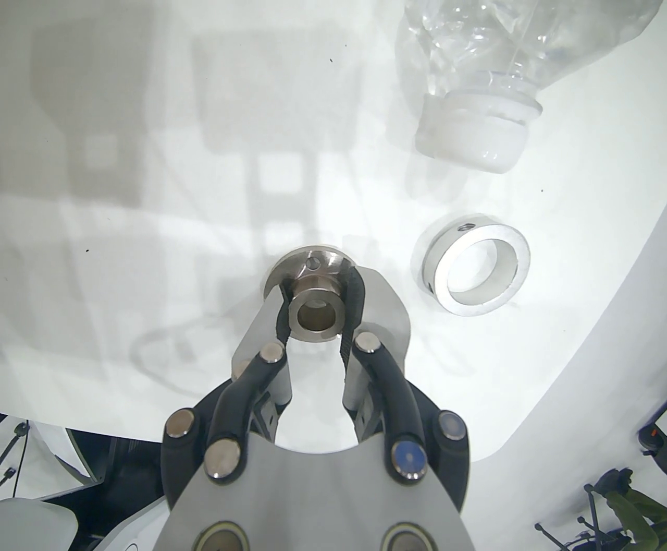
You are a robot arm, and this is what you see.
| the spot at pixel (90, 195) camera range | 4.7 inches. |
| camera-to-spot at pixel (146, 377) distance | 6.5 inches. |
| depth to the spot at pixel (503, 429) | 8.0 inches. |
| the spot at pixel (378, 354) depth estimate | 3.1 inches. |
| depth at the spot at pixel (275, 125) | 4.5 inches. |
